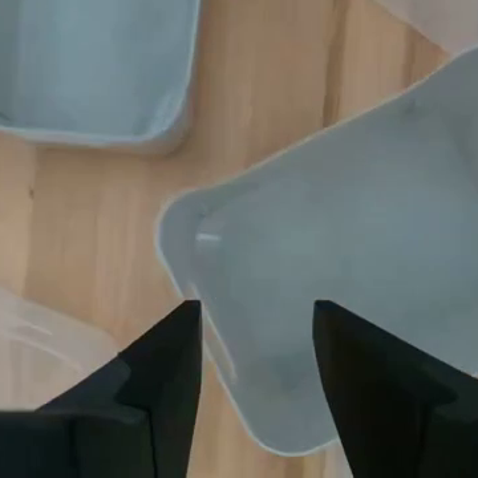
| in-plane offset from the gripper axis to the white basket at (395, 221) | right 10 centimeters and down 3 centimeters |
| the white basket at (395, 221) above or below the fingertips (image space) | above |
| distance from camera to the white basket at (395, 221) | 28 centimeters |
